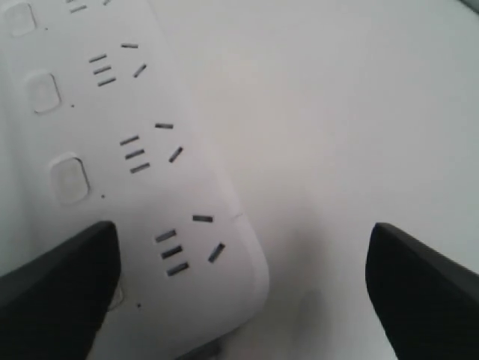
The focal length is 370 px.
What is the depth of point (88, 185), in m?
0.140
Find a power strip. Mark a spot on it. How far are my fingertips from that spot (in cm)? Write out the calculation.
Where the fingertips would meet: pixel (243, 268), depth ≈ 12.0 cm
Power strip: pixel (103, 135), depth ≈ 14.7 cm
Forward = object depth − fingertip depth = 14.7 − 12.0 = 2.7 cm
Right of the fingertips ≈ -5.5 cm
Down from the fingertips ≈ -4.5 cm
Total distance = √(forward² + right² + down²) = √(2.7² + (-5.5)² + (-4.5)²) = 7.6 cm
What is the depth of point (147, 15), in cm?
16.9
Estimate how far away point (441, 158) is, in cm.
17.6
